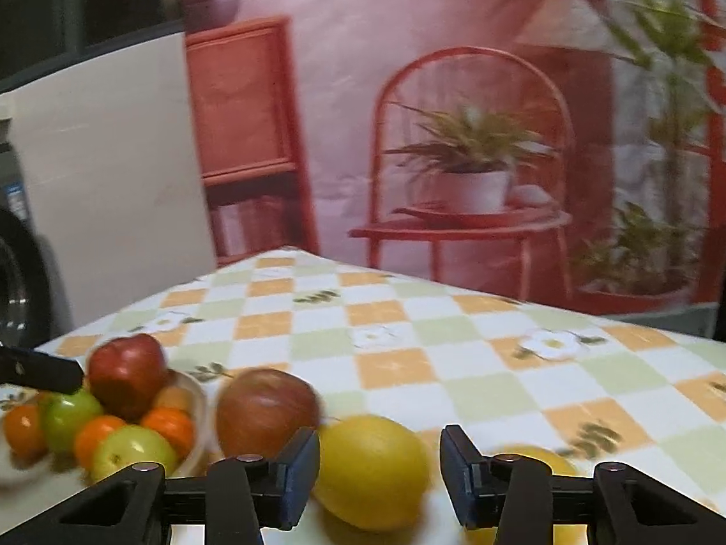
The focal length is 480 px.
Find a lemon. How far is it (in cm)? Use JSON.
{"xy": [375, 468], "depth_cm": 19.9}
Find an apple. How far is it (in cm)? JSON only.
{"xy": [126, 372], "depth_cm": 27.6}
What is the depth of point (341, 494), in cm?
20.2
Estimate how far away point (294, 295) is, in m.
0.521
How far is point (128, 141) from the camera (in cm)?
104.7
